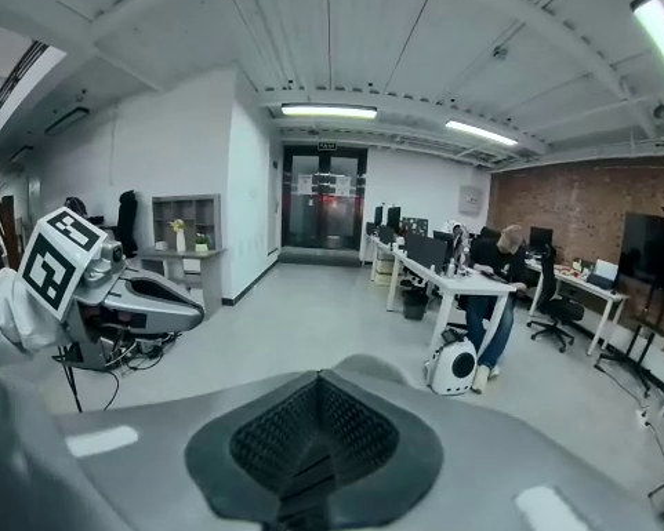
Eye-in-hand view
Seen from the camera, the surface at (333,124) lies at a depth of 3.2 metres.
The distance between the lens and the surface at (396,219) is 2.6 metres.
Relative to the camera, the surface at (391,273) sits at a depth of 3.5 metres.
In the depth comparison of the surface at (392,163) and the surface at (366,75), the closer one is the surface at (366,75).
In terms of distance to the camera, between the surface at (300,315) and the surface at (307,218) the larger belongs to the surface at (307,218).
